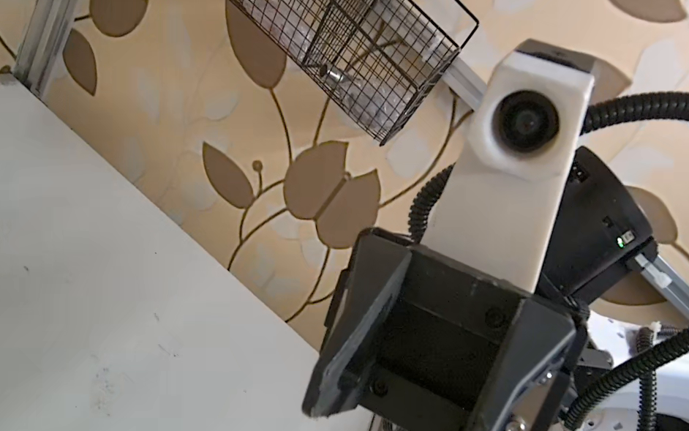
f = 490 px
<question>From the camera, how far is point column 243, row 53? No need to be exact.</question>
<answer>74cm.</answer>
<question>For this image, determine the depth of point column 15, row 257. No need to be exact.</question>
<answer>53cm.</answer>
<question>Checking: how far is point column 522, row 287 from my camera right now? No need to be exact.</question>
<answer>20cm.</answer>
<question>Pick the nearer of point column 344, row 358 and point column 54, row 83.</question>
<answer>Point column 344, row 358.</answer>
